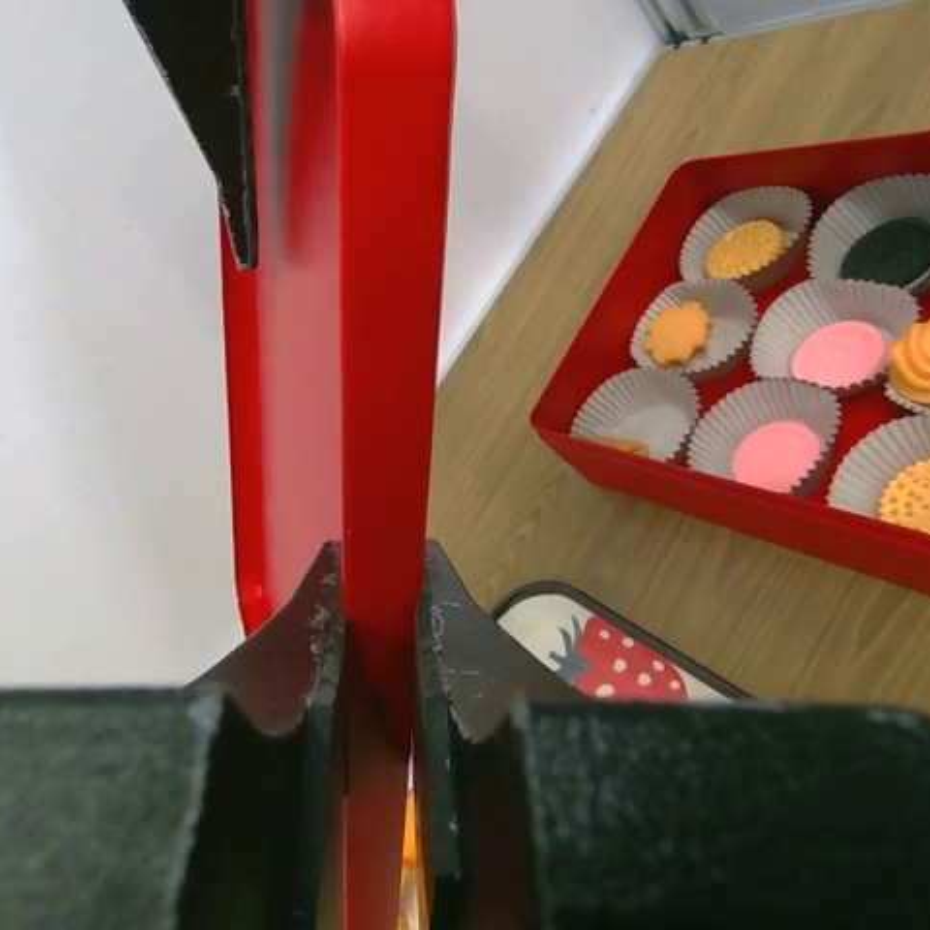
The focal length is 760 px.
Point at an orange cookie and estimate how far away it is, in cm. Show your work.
Pixel: (681, 330)
Endpoints: (649, 355), (706, 311)
Span in the image = √((706 - 649)² + (355 - 311)²) = 72 px
Actual span ≈ 4.1 cm
Distance = focal length · actual span / span in the image = 760 · 4.1 / 72 = 43.3 cm
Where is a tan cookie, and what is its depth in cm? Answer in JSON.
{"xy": [754, 243], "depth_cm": 44.9}
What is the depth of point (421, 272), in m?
0.082
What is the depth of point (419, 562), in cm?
10.2
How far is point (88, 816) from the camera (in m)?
0.031
